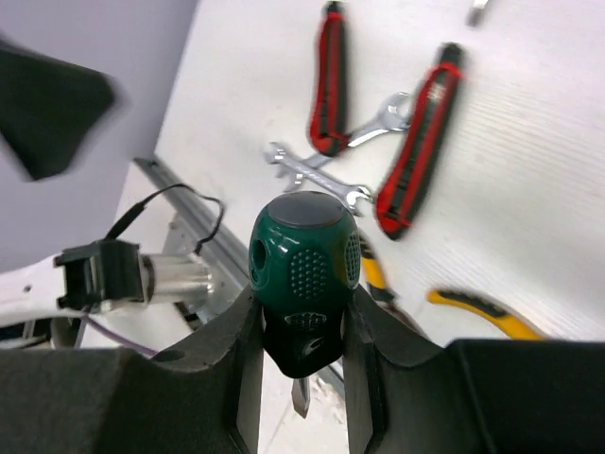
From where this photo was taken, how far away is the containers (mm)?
not visible
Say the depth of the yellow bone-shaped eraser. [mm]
no yellow bone-shaped eraser visible
